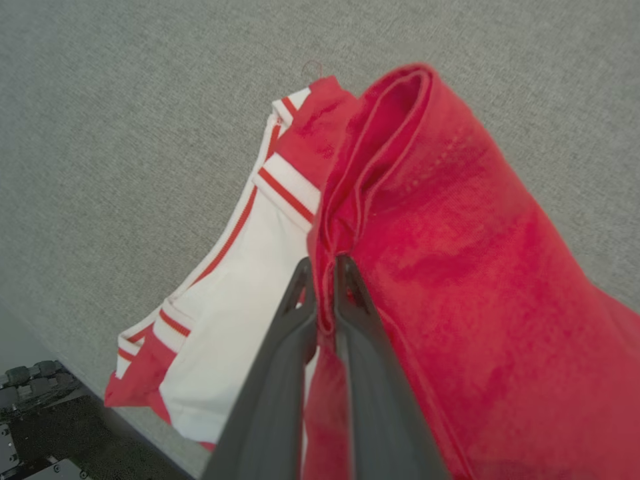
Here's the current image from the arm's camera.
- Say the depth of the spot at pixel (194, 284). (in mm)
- 153 mm
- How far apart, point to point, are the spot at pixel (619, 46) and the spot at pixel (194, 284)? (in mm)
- 248 mm
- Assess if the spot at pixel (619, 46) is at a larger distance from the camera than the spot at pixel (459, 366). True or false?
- true
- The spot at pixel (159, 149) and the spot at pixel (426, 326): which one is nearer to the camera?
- the spot at pixel (426, 326)
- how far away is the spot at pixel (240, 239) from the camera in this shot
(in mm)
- 152 mm
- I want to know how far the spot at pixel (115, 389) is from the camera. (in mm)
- 154 mm
